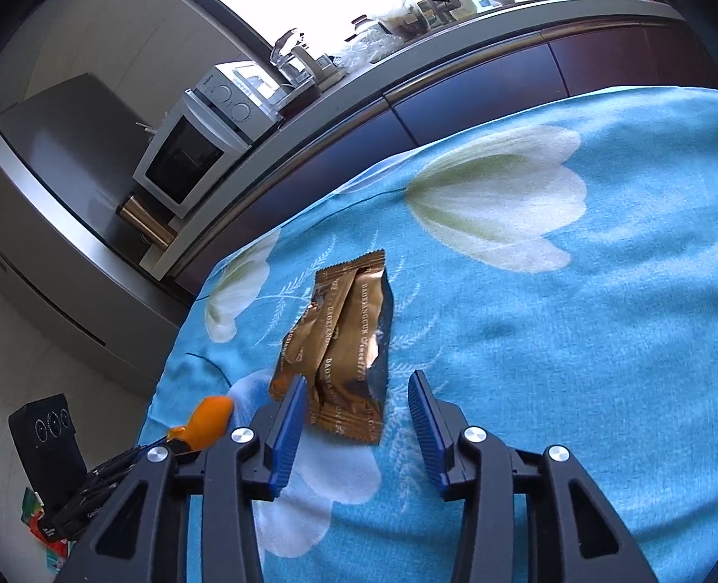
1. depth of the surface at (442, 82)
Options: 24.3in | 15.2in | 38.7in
15.2in
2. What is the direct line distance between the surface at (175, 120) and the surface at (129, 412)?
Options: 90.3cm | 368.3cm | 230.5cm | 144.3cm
144.3cm
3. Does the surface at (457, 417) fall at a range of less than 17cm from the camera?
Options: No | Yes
Yes
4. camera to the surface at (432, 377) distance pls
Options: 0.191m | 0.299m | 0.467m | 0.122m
0.122m
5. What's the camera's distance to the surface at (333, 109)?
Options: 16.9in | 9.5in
16.9in
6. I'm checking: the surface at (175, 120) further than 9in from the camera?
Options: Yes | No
Yes
